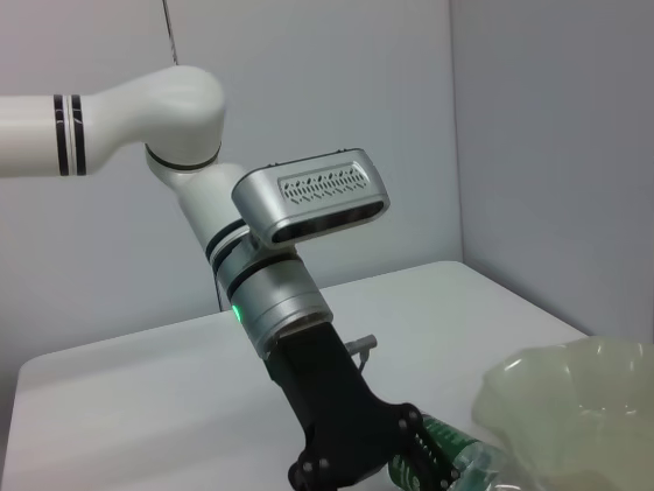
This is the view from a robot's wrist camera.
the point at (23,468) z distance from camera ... 65.6cm
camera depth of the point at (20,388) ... 80.5cm
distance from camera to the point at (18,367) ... 90.5cm
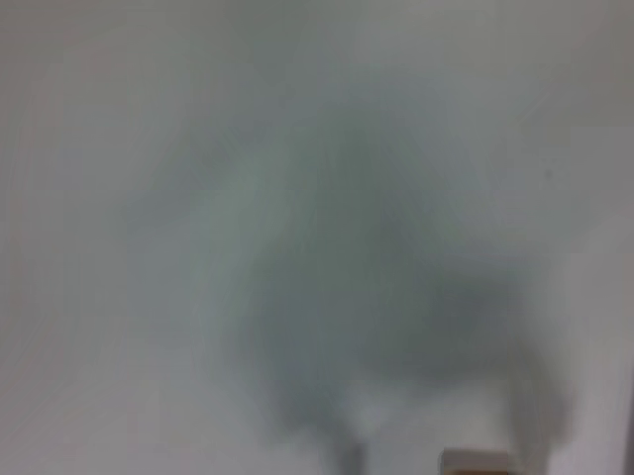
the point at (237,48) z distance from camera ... 18.0cm
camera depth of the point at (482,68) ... 17.7cm
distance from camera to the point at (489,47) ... 17.6cm
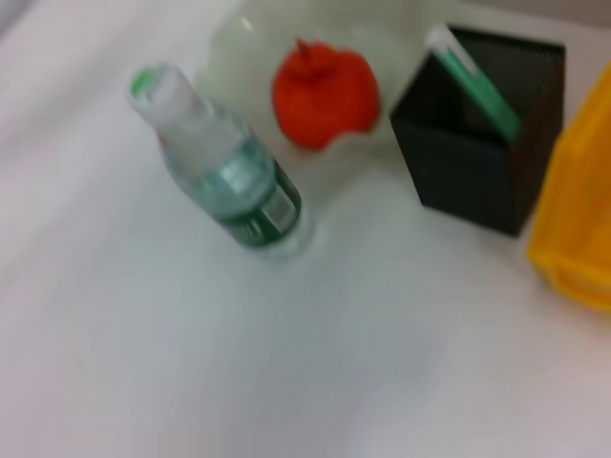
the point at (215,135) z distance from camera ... 33.4cm
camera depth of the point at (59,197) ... 55.7cm
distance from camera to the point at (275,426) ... 38.2cm
